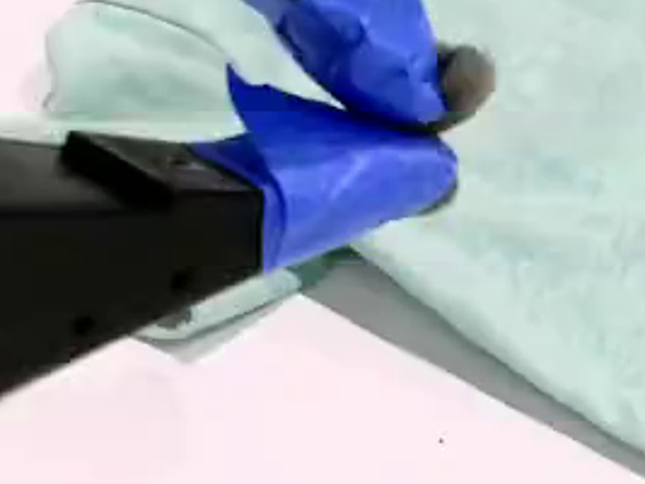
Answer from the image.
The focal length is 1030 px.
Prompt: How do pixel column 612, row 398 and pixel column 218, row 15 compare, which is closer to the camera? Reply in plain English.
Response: When pixel column 612, row 398 and pixel column 218, row 15 are compared by distance to the camera, the closer is pixel column 612, row 398.

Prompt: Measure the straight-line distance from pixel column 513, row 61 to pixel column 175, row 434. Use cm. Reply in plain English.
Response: The direct distance between pixel column 513, row 61 and pixel column 175, row 434 works out to 10.3 centimetres.

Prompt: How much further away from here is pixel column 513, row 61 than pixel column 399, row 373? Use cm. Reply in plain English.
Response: Depth-wise, pixel column 513, row 61 exceeds pixel column 399, row 373 by 5.2 centimetres.

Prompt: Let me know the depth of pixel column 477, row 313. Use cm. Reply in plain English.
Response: Relative to the camera, pixel column 477, row 313 sits at a depth of 15.0 centimetres.

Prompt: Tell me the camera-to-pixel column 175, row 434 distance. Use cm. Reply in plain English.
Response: Looking through the camera, pixel column 175, row 434 is about 15.2 centimetres away.

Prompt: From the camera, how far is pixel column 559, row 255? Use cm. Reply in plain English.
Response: Pixel column 559, row 255 is at a depth of 15.8 centimetres.

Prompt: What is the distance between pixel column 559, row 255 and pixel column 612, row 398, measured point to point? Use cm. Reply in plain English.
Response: The distance of pixel column 559, row 255 from pixel column 612, row 398 is about 3.0 centimetres.

